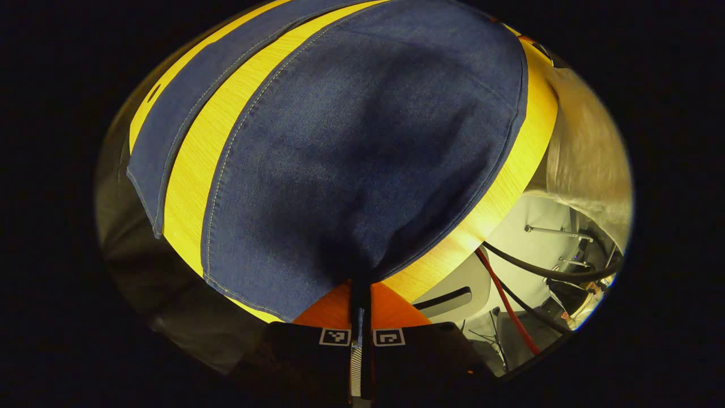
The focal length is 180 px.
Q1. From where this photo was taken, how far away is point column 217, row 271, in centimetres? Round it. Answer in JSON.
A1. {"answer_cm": 13}

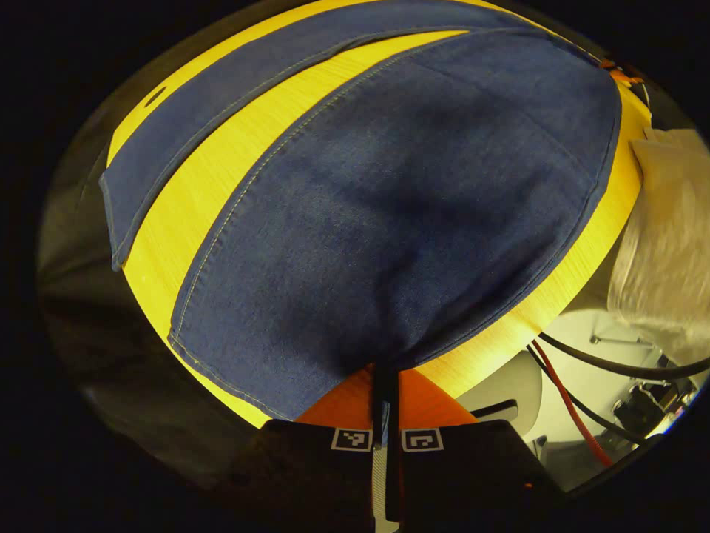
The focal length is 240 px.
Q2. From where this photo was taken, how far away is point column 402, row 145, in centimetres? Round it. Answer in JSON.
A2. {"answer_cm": 11}

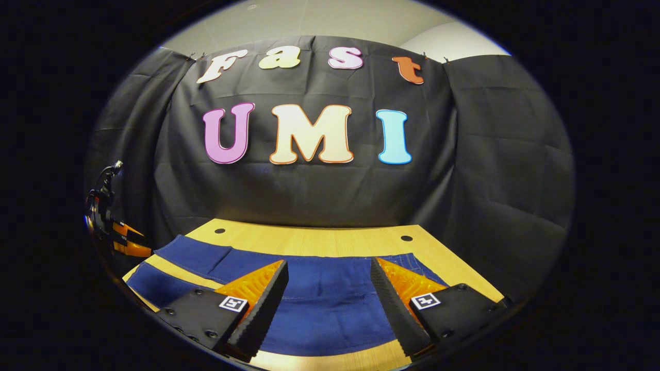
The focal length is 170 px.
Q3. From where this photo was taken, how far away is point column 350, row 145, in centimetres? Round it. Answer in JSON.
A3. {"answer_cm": 61}

